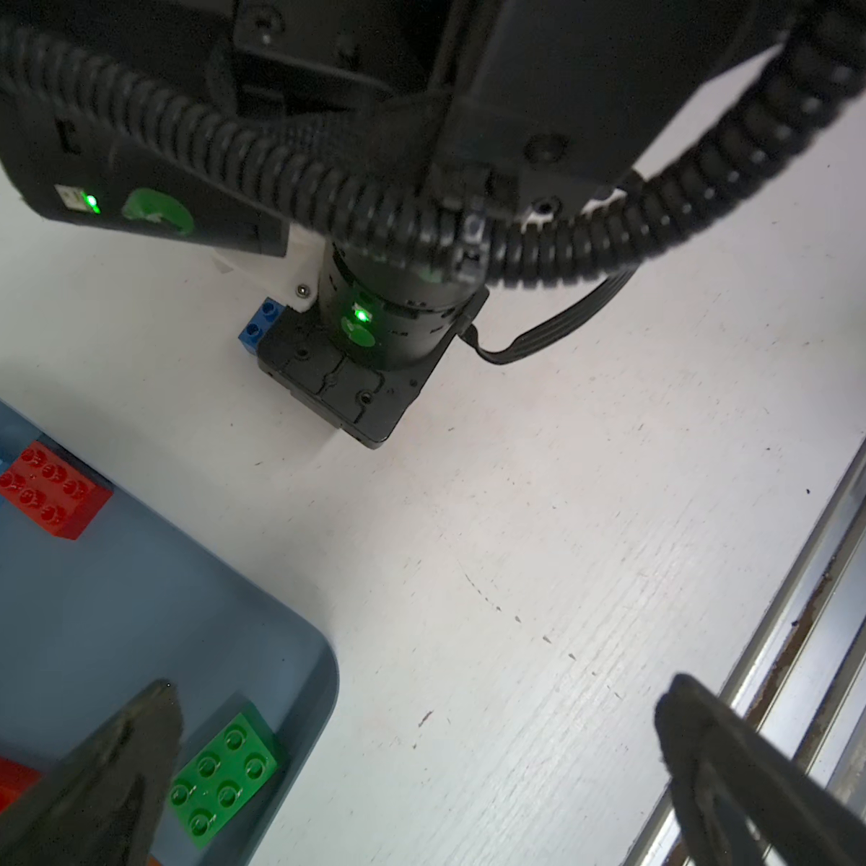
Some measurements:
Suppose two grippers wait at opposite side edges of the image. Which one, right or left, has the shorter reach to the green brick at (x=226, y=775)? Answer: left
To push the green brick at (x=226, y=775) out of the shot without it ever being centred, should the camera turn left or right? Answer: right
